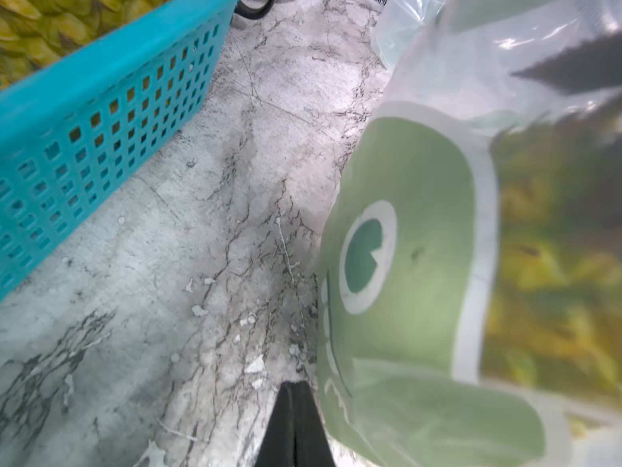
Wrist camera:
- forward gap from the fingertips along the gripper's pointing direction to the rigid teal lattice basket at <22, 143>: 0.014 m
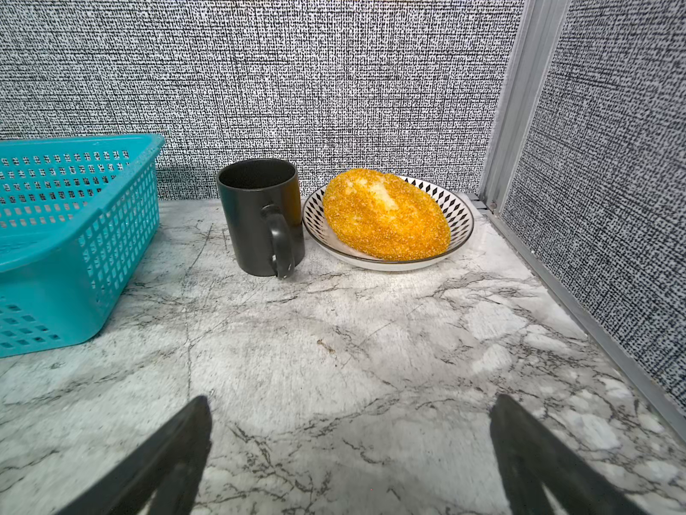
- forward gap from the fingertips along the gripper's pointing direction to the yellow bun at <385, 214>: 0.227 m
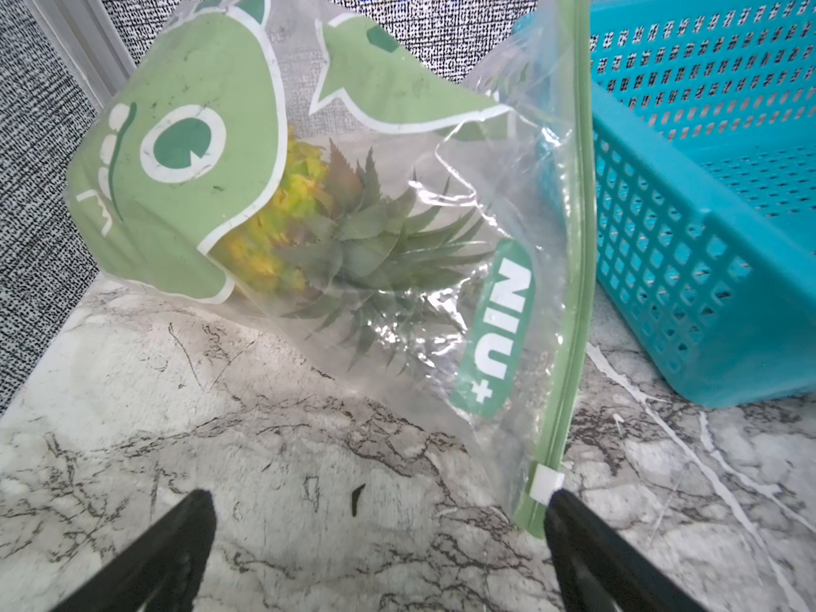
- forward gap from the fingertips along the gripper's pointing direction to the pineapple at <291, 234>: 0.088 m
